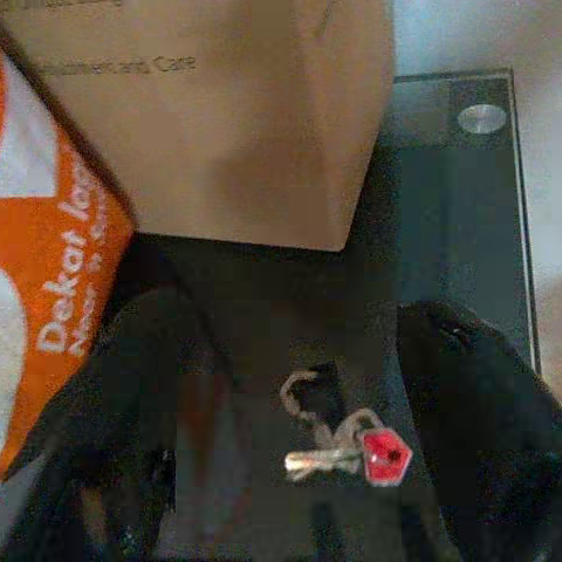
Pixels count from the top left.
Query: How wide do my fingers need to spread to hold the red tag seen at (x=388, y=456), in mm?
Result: ~19 millimetres
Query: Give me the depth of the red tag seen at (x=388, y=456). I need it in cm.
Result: ~19.5 centimetres
